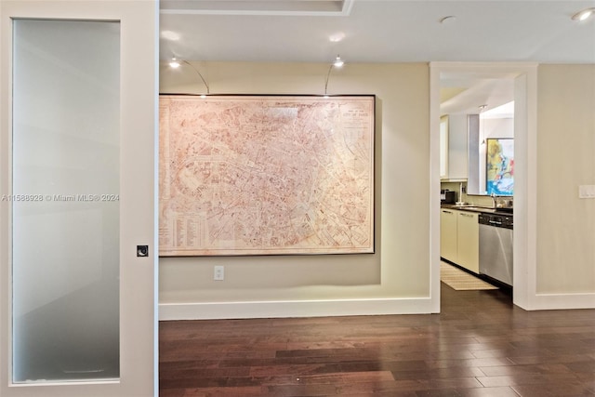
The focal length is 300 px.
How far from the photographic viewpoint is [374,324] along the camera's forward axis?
8.86 ft

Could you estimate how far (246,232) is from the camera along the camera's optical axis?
2.86 meters

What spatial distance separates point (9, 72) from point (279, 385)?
223cm

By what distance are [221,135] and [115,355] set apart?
1.88m

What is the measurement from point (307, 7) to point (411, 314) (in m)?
2.75

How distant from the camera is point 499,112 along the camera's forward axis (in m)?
5.02

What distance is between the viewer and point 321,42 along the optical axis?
2469mm

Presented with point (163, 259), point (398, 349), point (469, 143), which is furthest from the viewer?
point (469, 143)

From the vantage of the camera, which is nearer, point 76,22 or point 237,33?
point 76,22

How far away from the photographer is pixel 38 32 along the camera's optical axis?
1557 mm

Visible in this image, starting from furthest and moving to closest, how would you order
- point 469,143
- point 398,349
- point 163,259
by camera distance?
point 469,143 → point 163,259 → point 398,349

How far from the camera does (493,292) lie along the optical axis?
3594 millimetres

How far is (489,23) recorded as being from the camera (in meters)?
2.21

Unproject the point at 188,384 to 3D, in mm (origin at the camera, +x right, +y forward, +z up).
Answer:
(-666, 1859, -1134)

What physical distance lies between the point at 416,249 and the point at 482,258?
166cm

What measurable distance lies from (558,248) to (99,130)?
398 cm

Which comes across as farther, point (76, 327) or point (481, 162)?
point (481, 162)

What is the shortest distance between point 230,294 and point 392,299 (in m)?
1.55

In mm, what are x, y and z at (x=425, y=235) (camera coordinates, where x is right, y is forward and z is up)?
(1236, 2949, -360)

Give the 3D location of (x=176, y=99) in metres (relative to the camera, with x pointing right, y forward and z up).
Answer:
(-1.11, 2.79, 0.90)

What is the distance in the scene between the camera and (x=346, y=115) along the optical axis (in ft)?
9.41

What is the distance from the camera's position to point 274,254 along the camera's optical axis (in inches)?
113

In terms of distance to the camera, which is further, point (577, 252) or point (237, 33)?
point (577, 252)
